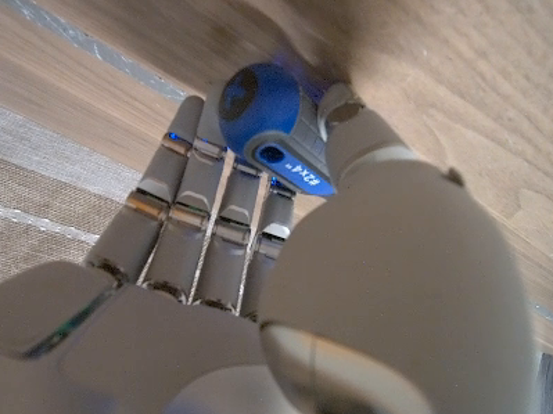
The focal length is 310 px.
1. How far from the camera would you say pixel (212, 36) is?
133 millimetres.
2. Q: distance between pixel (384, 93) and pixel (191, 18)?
82 millimetres.
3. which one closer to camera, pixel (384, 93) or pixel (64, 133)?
Pixel (384, 93).
